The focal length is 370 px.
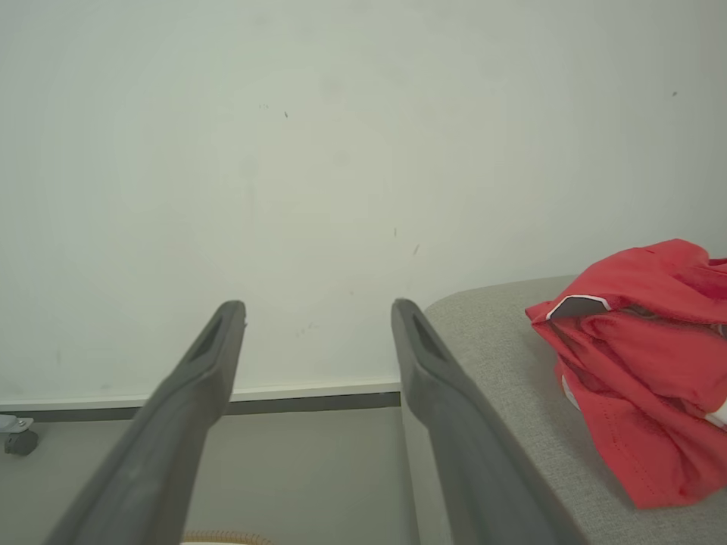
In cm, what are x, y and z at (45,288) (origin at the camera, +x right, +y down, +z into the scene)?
(-64.2, 3.3, 67.0)

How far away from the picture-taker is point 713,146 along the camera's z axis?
0.567m

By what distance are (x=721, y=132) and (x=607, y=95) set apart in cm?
18.5

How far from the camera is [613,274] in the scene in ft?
0.958

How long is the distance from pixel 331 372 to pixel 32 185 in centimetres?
65.8

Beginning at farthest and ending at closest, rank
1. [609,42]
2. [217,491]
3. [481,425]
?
[217,491] → [609,42] → [481,425]

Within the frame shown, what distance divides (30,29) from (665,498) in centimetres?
89.6

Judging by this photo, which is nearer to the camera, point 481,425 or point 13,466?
point 481,425

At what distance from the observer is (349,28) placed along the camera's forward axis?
1.662 ft

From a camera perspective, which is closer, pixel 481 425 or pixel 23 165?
pixel 481 425

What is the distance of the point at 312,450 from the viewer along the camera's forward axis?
0.692m

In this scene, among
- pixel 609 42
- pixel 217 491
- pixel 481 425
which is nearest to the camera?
pixel 481 425

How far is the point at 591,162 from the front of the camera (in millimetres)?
580

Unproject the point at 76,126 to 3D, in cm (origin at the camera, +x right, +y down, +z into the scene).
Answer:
(-47.5, -24.3, 55.3)

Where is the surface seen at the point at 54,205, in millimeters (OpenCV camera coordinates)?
(-562, -122, 603)

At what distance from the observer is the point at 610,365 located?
0.256 meters

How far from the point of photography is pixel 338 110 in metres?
0.550

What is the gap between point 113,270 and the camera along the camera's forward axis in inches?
25.76

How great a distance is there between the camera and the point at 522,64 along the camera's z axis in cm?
52.8

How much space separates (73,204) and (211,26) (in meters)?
0.396

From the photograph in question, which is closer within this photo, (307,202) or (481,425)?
(481,425)

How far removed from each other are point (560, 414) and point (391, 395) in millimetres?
486
